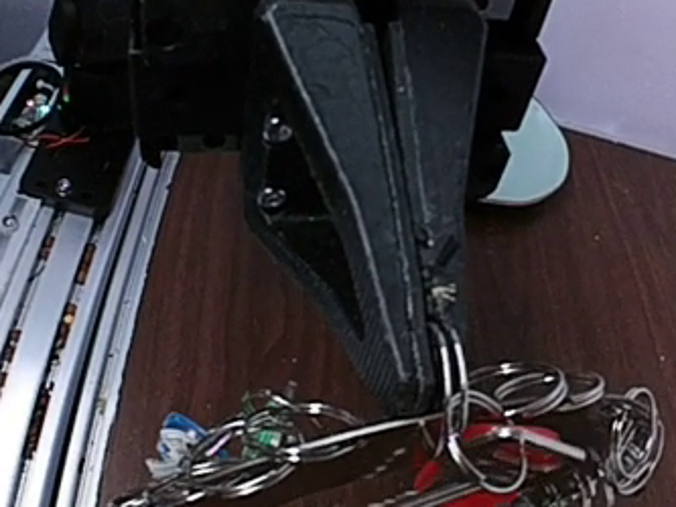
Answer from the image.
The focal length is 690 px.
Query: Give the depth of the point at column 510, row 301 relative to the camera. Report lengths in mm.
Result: 524 millimeters.
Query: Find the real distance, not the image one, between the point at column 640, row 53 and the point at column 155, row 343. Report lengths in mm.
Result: 589 millimeters.
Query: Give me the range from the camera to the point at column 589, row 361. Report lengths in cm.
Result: 50.6 centimeters.
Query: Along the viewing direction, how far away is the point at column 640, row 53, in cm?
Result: 68.8 centimeters.
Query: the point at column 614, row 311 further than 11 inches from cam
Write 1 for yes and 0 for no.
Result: 1
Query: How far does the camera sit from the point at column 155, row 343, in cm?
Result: 42.6 centimeters.
